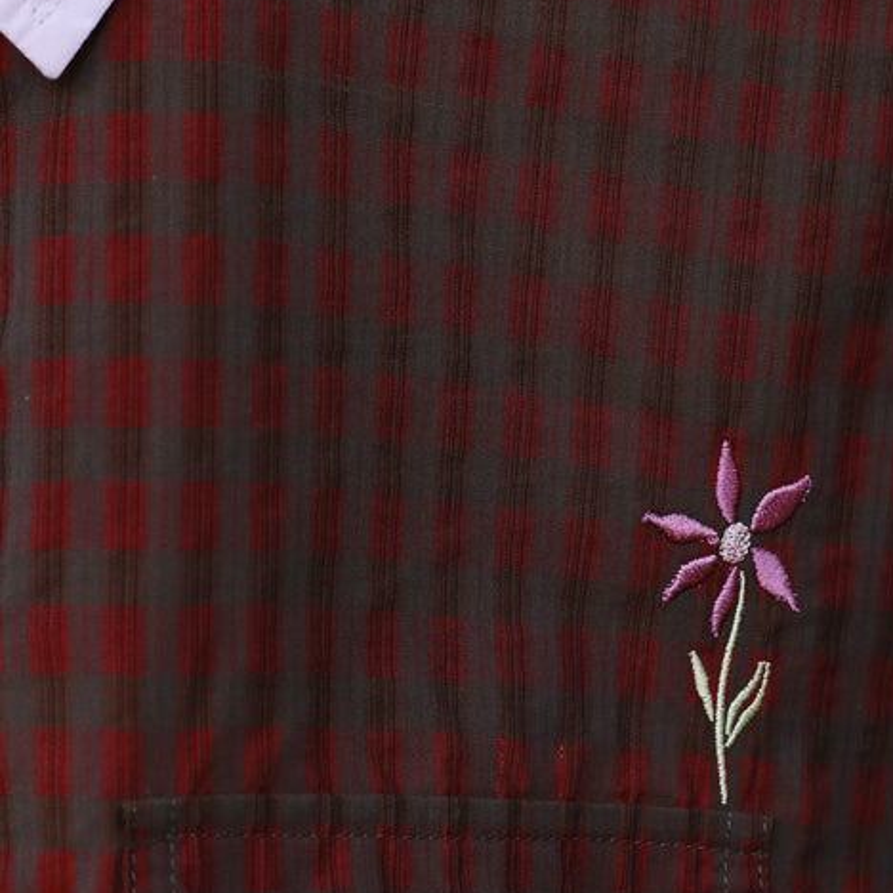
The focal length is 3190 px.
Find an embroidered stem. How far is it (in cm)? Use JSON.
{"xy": [724, 676], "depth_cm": 61.6}
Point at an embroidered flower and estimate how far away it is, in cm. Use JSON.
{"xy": [733, 590], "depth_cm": 61.7}
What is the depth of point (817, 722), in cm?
62.6
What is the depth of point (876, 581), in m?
0.63
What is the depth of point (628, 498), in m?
0.61
